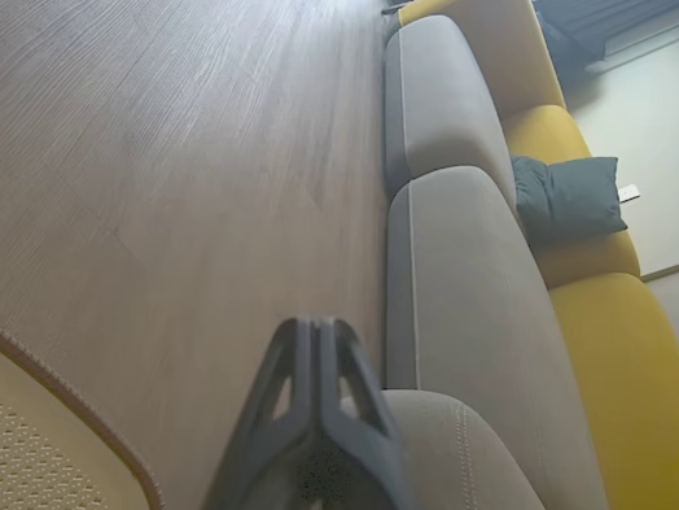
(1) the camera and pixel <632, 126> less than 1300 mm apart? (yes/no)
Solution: no
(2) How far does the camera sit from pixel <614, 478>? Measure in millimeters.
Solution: roughly 1457 mm
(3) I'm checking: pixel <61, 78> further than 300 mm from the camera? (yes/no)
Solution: yes
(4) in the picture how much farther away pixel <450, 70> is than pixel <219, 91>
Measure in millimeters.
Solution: roughly 985 mm
